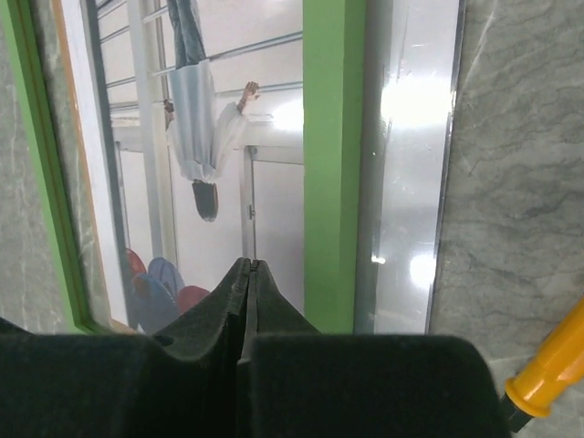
The depth of the spot at pixel (44, 254) is 46 cm.
The distance from the camera to the spot at pixel (484, 176) is 18 cm.
Seen from the camera, the spot at pixel (43, 243) lies at a depth of 45 cm.
Measured in 3D, the distance from the spot at pixel (540, 343) to the spot at pixel (484, 176) is 8 cm.
Along the camera's viewing axis, the spot at pixel (266, 92) is 22 cm out.
Of the pair the spot at pixel (239, 142) and the spot at pixel (540, 343), the one farther out is the spot at pixel (239, 142).
From the viewpoint of this photo, the spot at pixel (248, 81) is 23 cm away.
